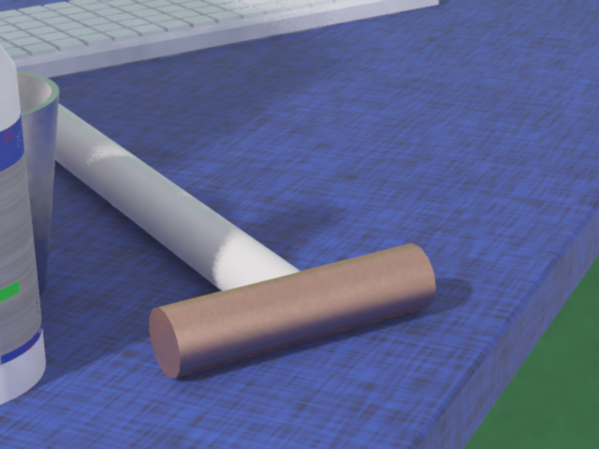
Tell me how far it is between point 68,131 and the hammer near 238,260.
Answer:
~7.4 inches
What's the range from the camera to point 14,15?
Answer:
~38.3 inches
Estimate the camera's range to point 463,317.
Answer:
~22.3 inches
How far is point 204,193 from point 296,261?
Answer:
~3.8 inches
